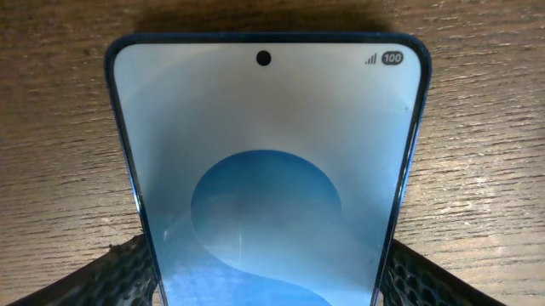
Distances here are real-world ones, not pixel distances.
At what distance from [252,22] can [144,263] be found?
7.9 centimetres

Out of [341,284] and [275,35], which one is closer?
[275,35]

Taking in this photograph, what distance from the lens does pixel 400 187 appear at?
7.4cm

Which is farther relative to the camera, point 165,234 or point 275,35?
point 165,234

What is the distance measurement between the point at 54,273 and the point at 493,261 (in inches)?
6.93

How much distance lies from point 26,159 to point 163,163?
0.06m

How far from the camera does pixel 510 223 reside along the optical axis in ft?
0.32

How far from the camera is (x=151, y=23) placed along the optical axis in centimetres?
7.4

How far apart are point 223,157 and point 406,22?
60 millimetres

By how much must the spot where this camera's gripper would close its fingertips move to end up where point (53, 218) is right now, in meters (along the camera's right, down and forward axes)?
(-0.082, -0.009, 0.007)

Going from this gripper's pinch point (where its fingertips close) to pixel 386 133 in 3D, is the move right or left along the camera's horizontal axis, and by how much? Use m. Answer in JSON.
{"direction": "right", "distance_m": 0.028}

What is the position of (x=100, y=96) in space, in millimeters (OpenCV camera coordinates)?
(-53, -17, 83)

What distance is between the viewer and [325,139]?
6.8 centimetres

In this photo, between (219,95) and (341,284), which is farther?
(341,284)

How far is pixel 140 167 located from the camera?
73 mm

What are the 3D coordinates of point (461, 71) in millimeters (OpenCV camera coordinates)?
(53, -23, 78)

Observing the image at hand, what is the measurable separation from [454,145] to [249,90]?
0.07m

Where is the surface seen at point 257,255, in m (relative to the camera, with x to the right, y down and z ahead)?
(-0.005, 0.031, 0.083)

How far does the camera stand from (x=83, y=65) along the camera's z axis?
0.261 feet

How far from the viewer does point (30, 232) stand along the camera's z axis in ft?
0.35

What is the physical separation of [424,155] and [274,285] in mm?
63

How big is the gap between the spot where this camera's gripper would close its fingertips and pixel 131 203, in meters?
0.05

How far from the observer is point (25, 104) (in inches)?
3.33

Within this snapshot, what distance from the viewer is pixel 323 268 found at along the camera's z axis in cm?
8.5
